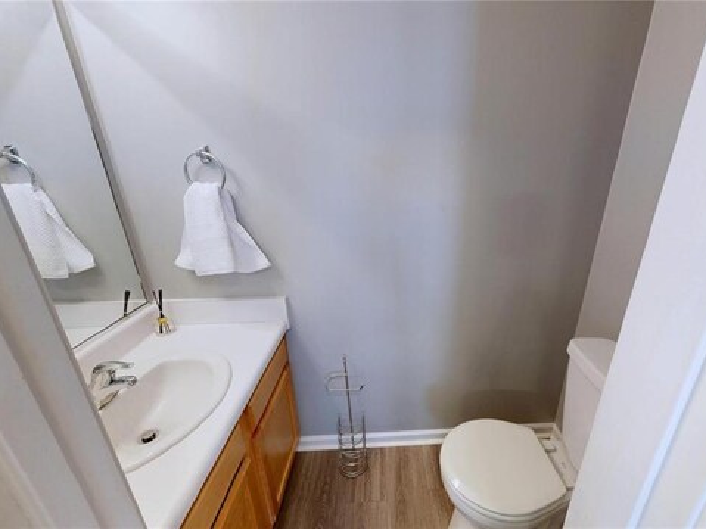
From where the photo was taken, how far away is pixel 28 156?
1.10 meters

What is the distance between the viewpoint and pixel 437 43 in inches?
44.3

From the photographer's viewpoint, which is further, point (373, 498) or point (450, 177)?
point (373, 498)

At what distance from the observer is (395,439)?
172 centimetres

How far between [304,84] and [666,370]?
1275 millimetres

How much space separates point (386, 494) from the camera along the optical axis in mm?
1508

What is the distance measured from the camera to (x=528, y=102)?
1.16m

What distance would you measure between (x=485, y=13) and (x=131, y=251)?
61.9 inches

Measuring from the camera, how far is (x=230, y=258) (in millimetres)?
1358

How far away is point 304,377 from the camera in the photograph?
163cm

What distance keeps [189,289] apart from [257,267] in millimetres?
329

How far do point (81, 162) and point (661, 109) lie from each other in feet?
6.41

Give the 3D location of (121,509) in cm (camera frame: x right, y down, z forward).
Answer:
(-28, 30, 45)

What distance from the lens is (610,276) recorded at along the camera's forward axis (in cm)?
121

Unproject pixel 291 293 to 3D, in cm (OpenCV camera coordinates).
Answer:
(-25, 13, 149)

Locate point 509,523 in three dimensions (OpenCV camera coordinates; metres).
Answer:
(0.49, 0.81, 0.98)

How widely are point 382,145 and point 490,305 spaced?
0.83 meters

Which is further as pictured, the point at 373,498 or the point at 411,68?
the point at 373,498

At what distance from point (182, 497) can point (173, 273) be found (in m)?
0.94

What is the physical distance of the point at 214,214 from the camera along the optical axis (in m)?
1.31
